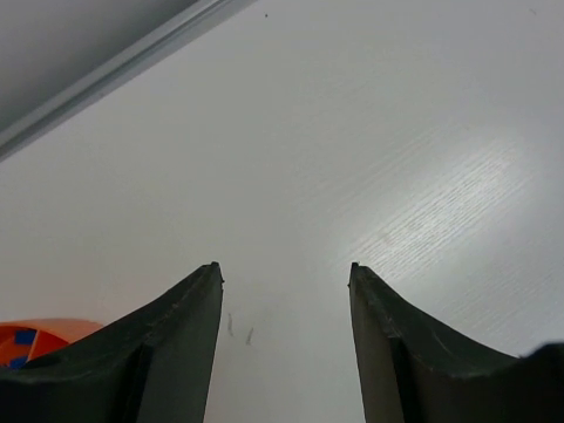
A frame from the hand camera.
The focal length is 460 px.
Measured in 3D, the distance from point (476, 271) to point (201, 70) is 27.4 centimetres.
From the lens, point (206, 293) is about 12.8 centimetres away.
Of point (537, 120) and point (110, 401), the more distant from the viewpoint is point (537, 120).
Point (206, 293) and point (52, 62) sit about 34.7 centimetres from each other.
